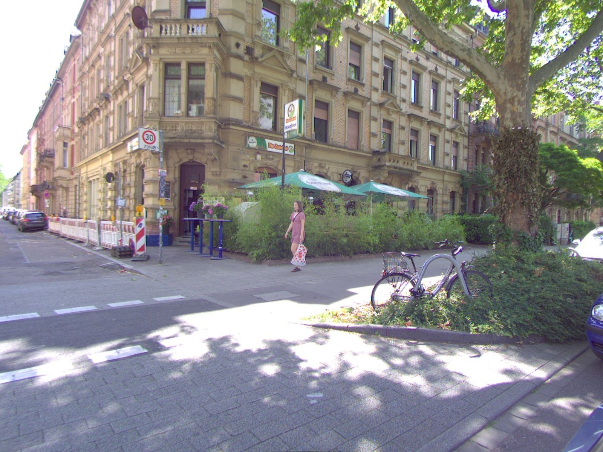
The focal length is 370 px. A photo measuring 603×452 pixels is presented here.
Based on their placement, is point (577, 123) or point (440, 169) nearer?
point (440, 169)

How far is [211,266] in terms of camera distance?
400 inches

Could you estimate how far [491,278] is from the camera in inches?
235

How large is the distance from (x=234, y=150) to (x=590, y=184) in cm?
2727

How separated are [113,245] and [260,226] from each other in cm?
591

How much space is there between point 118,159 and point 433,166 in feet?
66.1

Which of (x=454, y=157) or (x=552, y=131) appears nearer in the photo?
(x=454, y=157)

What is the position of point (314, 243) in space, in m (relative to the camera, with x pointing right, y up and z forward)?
(0.40, -0.51, 11.48)

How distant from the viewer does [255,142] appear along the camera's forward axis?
657 inches

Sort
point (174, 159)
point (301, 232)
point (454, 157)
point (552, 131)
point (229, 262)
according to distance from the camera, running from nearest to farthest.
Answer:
point (301, 232), point (229, 262), point (174, 159), point (454, 157), point (552, 131)

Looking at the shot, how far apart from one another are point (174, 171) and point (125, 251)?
5253 mm

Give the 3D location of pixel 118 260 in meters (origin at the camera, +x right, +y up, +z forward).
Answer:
(-5.54, -0.99, 11.47)

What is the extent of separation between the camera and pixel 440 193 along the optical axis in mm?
27167

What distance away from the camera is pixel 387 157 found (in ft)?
70.2

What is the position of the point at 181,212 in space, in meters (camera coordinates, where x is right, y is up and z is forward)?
(-5.36, 0.59, 16.82)

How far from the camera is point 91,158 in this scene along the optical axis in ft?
86.3

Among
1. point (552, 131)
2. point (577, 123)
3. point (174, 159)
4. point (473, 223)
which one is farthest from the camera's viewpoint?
point (577, 123)

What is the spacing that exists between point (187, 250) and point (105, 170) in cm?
1309

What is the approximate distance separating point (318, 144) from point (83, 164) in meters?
20.1

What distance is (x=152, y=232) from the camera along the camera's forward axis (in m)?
16.4

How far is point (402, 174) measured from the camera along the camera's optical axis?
23.8 m

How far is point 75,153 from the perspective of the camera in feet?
110
